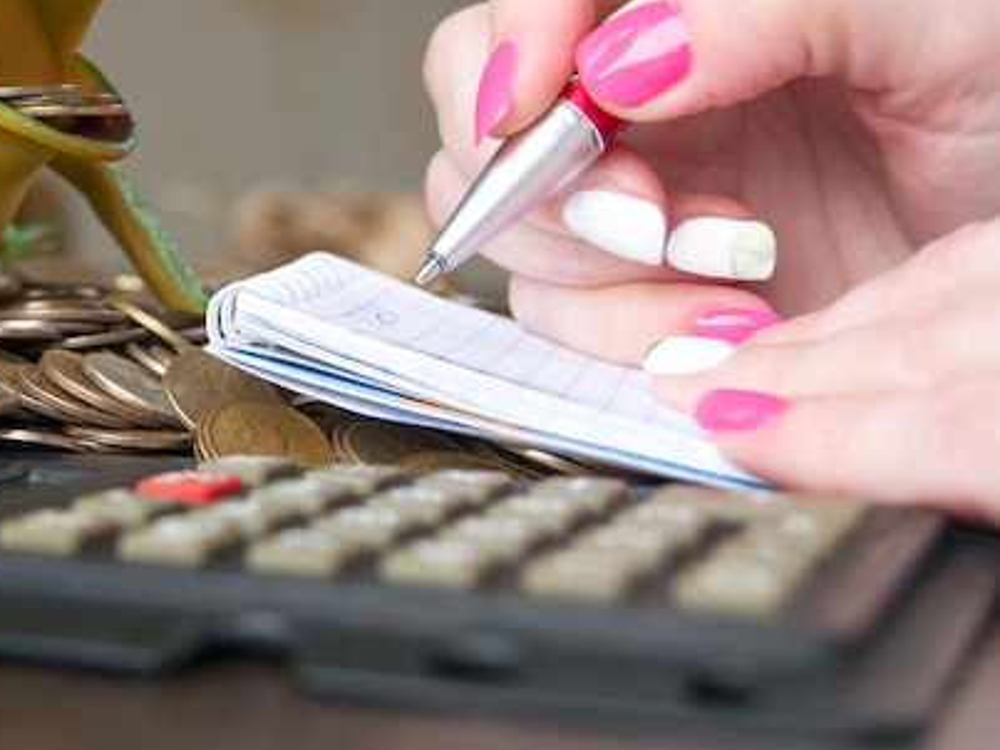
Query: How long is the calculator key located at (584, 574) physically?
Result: around 1.1 centimeters
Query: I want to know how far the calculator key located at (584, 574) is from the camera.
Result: around 23.4 centimeters
